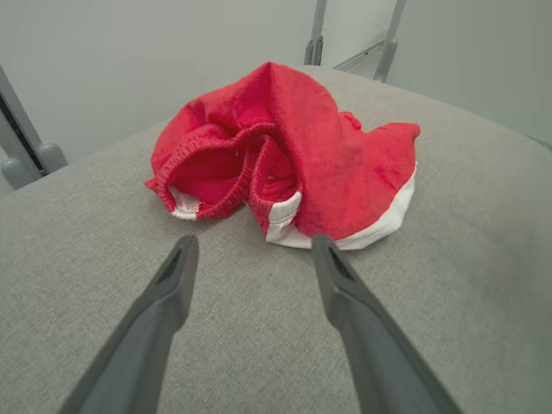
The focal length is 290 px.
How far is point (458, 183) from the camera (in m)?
0.29
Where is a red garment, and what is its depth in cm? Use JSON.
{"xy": [297, 158], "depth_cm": 18.9}
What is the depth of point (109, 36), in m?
0.53
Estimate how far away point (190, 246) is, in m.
0.10
